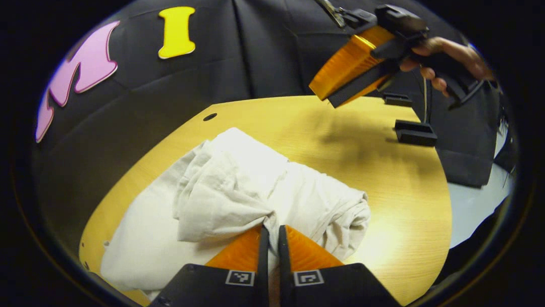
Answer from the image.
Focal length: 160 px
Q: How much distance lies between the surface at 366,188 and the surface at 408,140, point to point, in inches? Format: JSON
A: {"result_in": 6}
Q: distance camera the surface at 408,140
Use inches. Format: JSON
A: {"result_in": 8}
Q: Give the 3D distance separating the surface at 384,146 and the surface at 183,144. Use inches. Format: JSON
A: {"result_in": 19}
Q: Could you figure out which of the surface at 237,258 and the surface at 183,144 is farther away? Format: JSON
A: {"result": "surface at 183,144"}
